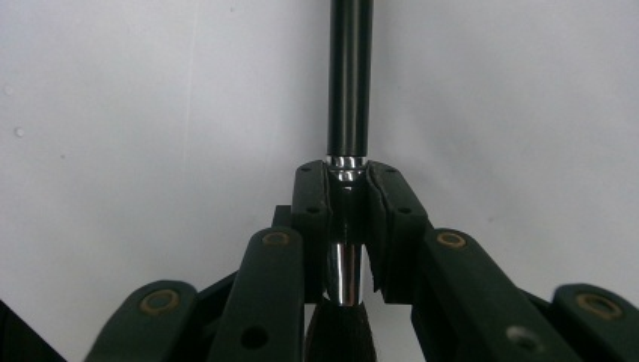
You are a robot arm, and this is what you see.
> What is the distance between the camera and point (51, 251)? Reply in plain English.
The scene depth at point (51, 251) is 4.8 inches.
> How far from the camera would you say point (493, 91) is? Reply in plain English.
Looking through the camera, point (493, 91) is about 4.4 inches away.
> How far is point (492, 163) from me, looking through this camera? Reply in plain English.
The distance from the camera to point (492, 163) is 4.6 inches.
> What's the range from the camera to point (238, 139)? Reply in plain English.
The camera is separated from point (238, 139) by 4.5 inches.
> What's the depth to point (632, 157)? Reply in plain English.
Looking through the camera, point (632, 157) is about 4.5 inches away.
